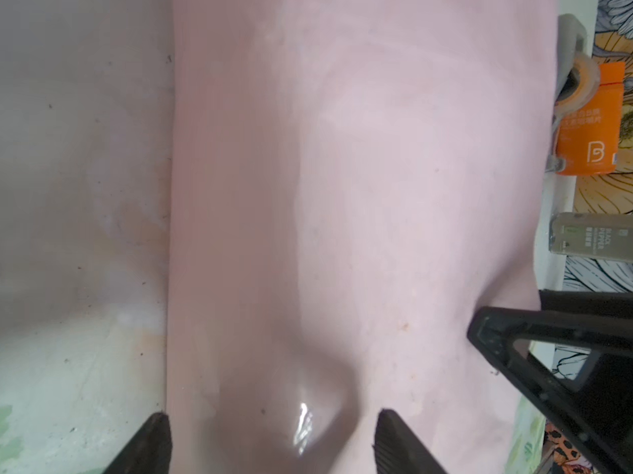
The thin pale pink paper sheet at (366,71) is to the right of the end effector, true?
yes
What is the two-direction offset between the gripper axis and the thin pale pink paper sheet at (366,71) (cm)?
The gripper should go 1.9 centimetres right and 8.5 centimetres up.
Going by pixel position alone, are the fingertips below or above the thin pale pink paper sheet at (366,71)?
In the picture, the fingertips are below the thin pale pink paper sheet at (366,71).
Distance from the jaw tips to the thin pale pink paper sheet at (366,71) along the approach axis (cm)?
Estimated 1.4 centimetres.
